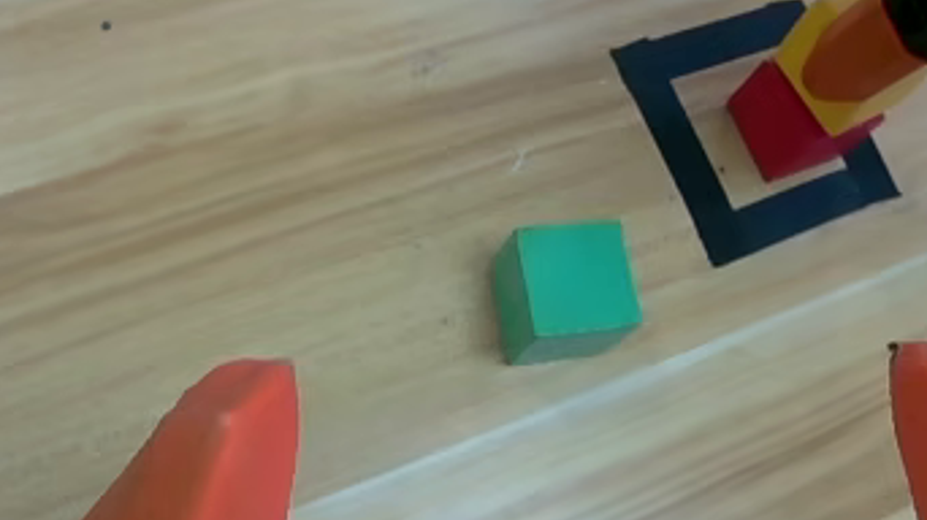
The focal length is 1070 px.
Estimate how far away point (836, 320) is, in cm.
44.4
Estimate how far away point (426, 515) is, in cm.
37.7
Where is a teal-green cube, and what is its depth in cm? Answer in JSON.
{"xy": [562, 280], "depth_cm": 37.1}
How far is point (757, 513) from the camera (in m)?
0.411
